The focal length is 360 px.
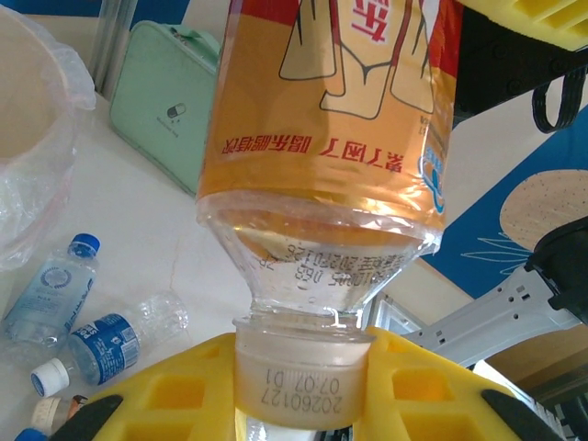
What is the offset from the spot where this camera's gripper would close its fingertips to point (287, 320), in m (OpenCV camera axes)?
(-0.003, -0.013, -0.014)

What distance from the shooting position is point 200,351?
81mm

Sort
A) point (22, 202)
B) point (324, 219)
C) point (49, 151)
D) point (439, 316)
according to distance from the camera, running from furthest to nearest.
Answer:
point (439, 316) > point (49, 151) > point (22, 202) > point (324, 219)

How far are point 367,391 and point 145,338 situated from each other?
44.8 centimetres

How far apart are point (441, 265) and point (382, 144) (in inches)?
29.10

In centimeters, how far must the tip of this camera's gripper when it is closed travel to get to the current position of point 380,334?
2.1

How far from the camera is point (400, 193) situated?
7.5 centimetres

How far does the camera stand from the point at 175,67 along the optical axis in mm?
585

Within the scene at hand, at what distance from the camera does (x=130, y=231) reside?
55.8 cm

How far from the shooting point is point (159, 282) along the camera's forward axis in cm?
52.5

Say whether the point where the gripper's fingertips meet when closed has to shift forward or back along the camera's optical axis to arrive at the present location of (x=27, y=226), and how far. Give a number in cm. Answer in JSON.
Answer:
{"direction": "forward", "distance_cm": 7.7}

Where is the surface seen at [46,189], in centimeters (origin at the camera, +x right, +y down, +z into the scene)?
(-12.3, -1.5, 17.7)

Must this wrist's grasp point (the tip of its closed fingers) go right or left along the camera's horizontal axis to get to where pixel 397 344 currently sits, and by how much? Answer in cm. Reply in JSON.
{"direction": "right", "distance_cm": 2.2}

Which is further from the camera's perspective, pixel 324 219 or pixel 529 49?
pixel 529 49

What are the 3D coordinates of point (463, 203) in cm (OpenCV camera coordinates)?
(31.6, -3.1, 67.3)

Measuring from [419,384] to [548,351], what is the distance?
107.3 cm

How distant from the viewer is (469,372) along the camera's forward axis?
0.070 meters

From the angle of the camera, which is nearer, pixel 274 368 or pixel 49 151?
pixel 274 368

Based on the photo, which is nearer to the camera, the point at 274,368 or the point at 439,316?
the point at 274,368

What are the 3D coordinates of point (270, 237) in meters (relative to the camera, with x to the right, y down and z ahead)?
(-0.005, 0.004, 0.075)

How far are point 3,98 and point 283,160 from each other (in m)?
0.318

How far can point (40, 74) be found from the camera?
25.8cm

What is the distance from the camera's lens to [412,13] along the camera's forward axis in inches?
3.04

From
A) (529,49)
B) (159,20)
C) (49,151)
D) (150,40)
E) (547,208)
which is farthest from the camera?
(159,20)

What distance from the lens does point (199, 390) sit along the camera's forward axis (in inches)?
2.73

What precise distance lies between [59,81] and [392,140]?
267 millimetres
